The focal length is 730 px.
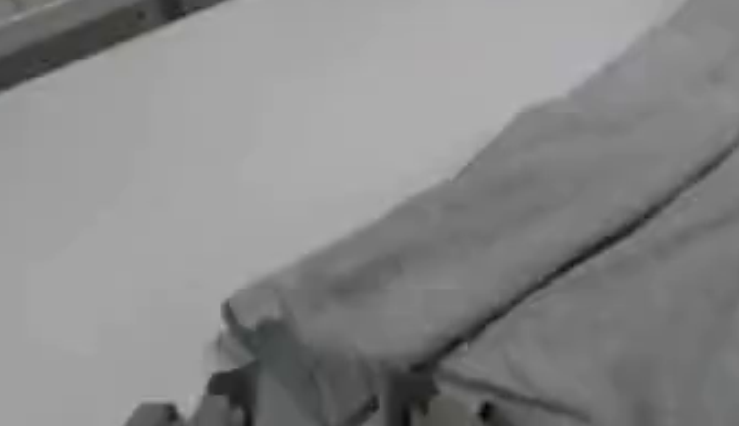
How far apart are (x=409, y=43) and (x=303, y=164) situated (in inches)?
6.33

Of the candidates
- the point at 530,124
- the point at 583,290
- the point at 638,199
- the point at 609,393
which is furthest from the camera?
the point at 530,124

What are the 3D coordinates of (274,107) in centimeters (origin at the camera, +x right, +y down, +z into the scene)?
(-6.4, -7.0, 47.9)

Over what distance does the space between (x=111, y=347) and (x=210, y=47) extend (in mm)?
317

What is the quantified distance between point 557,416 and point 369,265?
4.06 inches

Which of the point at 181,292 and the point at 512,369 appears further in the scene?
the point at 181,292

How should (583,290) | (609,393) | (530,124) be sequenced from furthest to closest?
1. (530,124)
2. (583,290)
3. (609,393)

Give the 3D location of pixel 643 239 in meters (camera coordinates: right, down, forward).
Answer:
(0.119, 0.012, 0.337)

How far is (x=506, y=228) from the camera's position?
1.135 ft

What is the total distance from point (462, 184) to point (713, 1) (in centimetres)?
25.7

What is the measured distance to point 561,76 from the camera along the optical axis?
466mm

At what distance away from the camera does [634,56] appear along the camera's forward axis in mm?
466

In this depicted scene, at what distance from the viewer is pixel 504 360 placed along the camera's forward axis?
28.8 cm

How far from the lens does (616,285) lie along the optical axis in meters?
0.317

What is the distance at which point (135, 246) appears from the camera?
375 millimetres

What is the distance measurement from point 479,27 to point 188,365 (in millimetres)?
341

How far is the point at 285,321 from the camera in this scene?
298mm

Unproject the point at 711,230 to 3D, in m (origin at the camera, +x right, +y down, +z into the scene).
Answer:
(0.146, 0.008, 0.336)

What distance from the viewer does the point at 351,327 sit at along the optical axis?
11.67 inches

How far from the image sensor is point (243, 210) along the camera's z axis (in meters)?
0.388

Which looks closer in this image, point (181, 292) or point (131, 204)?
point (181, 292)

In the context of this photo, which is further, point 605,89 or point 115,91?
point 115,91

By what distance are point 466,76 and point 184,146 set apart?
0.612 ft
